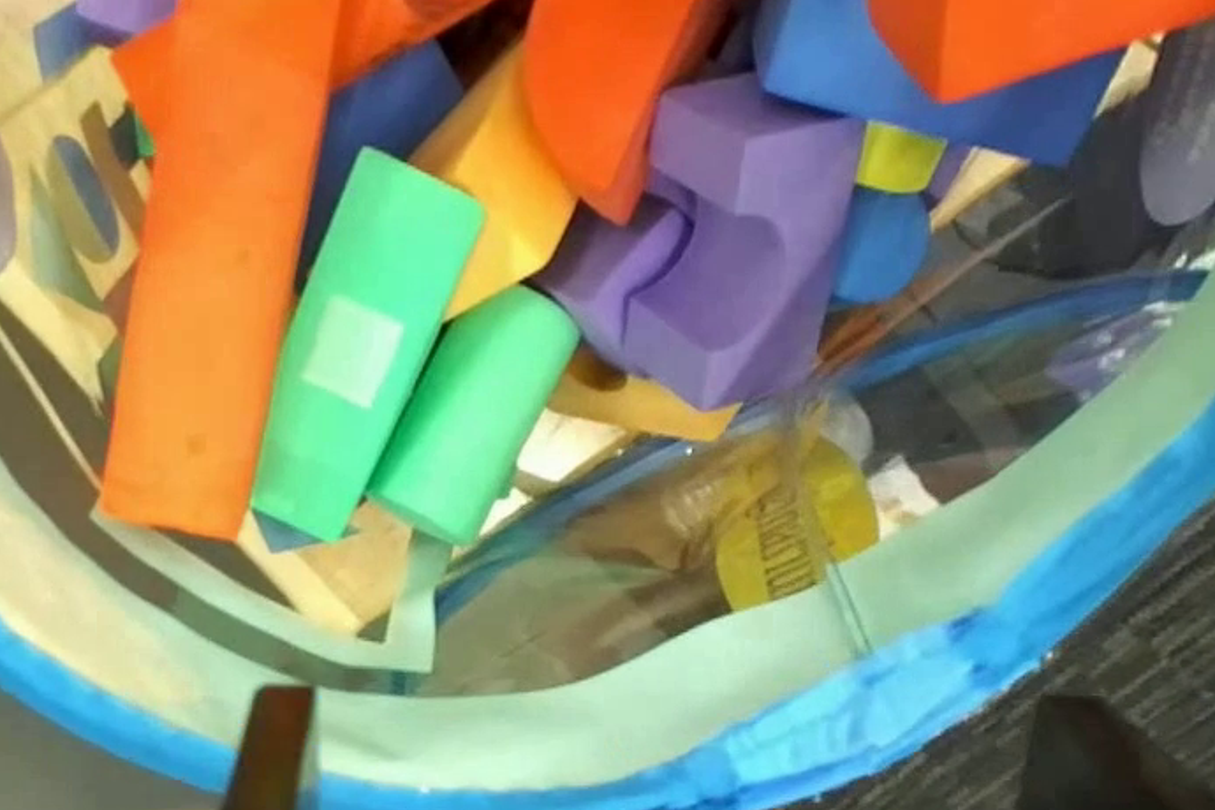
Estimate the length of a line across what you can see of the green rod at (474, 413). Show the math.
Actual size ≈ 7.7 cm
Opposite edges: (415, 529), (537, 293)
Apparent size = √((537 - 415)² + (529 - 293)²) = 266 px
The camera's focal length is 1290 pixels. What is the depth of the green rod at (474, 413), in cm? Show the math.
Depth = focal length · actual size / apparent size = 1290 · 7.7 / 266 = 37.3 cm
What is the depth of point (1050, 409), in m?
0.29
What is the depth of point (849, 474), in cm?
34.1
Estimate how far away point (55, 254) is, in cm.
36.0
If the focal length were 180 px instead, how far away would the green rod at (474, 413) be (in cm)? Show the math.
Depth = focal length · actual size / apparent size = 180 · 7.7 / 266 = 5.2 cm
